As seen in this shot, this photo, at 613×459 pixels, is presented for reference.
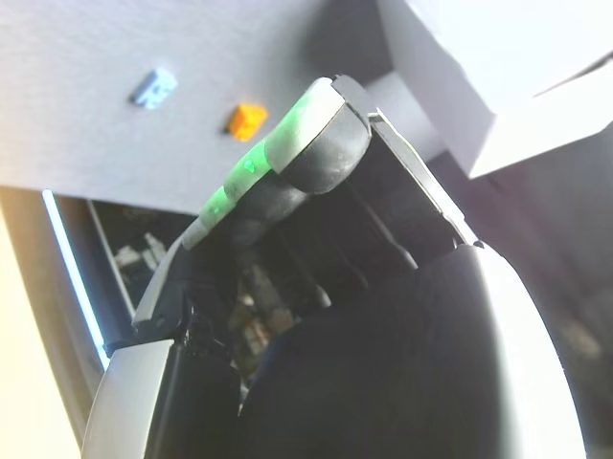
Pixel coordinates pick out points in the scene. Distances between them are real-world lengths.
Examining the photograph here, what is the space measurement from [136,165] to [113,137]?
0.167ft

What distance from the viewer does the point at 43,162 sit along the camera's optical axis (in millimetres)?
274

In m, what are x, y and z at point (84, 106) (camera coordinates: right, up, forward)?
(-0.193, 0.109, 0.246)

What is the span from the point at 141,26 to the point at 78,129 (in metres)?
0.110

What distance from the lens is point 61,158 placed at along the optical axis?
11.03 inches

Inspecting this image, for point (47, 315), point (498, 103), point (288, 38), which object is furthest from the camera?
point (47, 315)

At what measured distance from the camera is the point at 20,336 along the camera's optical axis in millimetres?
409

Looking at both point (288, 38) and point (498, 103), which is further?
point (288, 38)

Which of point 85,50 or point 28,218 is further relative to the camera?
point 28,218

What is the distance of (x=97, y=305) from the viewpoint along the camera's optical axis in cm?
52.5

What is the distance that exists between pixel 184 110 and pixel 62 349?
0.398 meters

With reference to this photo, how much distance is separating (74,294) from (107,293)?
5.6cm

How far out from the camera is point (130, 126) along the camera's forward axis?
0.287m

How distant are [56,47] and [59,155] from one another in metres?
0.110

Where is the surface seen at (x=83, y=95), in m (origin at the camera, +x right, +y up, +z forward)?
(-0.187, 0.114, 0.237)

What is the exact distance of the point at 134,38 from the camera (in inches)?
8.63

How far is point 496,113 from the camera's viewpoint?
0.634 ft

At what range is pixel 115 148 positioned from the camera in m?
0.301

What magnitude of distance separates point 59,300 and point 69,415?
17.0 centimetres

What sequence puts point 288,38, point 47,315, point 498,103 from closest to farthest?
1. point 498,103
2. point 288,38
3. point 47,315

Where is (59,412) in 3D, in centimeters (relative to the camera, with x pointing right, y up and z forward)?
(-35.1, -22.1, 40.2)

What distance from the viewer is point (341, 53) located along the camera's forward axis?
12.98 inches

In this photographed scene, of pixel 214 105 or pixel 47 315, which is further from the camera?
pixel 47 315
